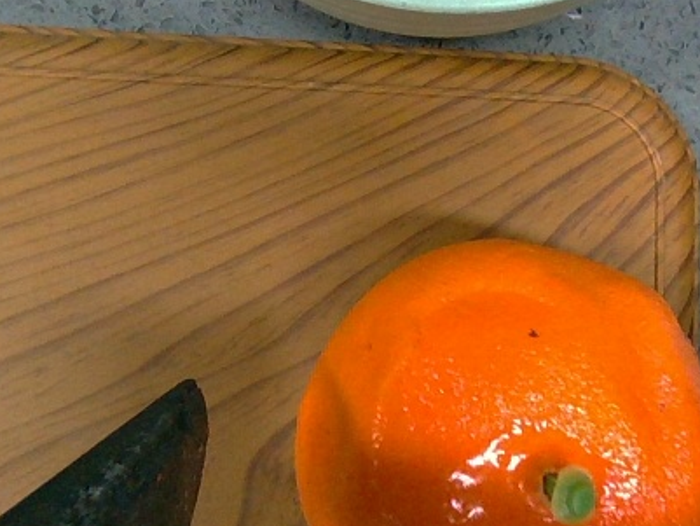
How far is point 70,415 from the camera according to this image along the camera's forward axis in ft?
0.516

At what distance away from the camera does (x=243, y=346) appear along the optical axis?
0.157 meters

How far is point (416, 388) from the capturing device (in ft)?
0.335

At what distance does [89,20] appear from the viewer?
0.584 ft

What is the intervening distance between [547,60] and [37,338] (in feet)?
0.438

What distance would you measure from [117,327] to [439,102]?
0.088 metres

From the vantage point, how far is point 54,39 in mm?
169

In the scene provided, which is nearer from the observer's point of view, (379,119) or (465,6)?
(465,6)

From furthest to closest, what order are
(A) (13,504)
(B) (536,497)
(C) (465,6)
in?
(A) (13,504), (C) (465,6), (B) (536,497)

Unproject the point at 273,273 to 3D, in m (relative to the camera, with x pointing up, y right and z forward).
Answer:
(-0.002, -0.017, 0.159)

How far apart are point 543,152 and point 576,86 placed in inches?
0.72

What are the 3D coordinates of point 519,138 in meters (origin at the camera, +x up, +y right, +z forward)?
(0.029, 0.040, 0.161)

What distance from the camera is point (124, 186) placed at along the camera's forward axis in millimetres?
163

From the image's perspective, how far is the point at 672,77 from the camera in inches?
6.86

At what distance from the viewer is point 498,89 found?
0.532ft

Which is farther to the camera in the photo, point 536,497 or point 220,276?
point 220,276

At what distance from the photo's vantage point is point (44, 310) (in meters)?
0.160

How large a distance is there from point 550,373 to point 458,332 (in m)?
0.015

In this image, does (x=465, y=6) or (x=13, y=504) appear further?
(x=13, y=504)

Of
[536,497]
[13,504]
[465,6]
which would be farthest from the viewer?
[13,504]

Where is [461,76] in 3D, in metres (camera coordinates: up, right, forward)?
(0.044, 0.026, 0.164)

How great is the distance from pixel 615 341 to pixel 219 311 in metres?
0.089

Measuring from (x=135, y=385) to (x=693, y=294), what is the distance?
0.130m
